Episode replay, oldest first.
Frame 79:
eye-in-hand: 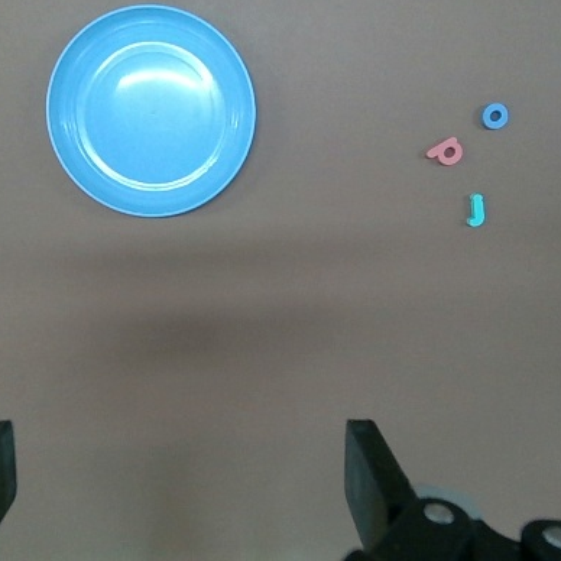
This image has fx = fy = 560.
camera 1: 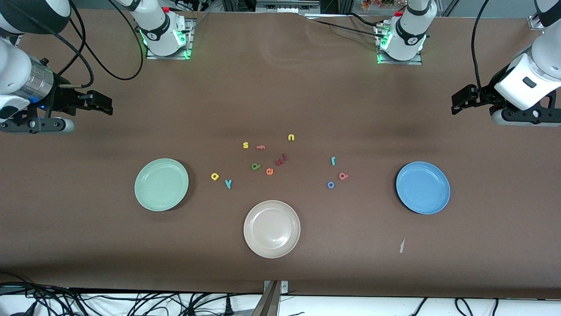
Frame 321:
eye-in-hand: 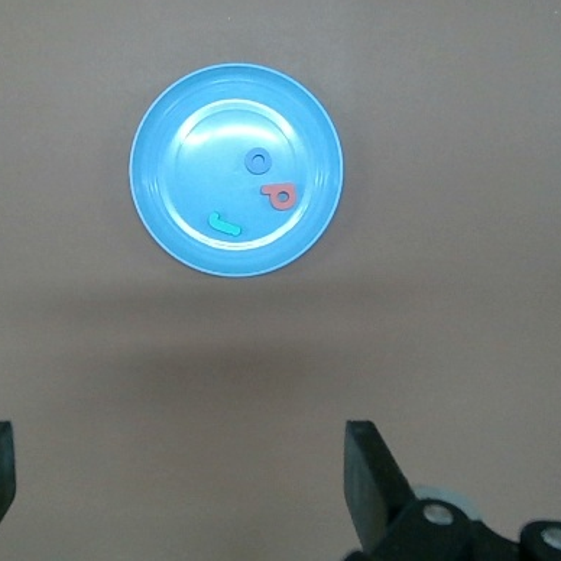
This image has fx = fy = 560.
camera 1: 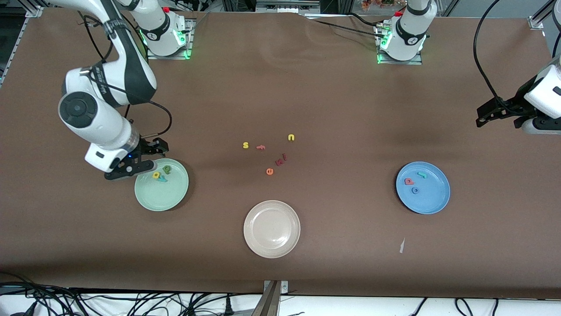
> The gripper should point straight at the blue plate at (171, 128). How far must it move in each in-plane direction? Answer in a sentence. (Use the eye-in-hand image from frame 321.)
The sideways and vertical offset from the gripper's axis to the blue plate at (171, 128) is 3.4 cm left and 11.7 cm up.
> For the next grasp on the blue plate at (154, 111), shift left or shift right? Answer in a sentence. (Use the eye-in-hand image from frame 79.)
Measured against the claw, the blue plate at (154, 111) lies left.
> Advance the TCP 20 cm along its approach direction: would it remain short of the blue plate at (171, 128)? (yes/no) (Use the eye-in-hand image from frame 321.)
yes
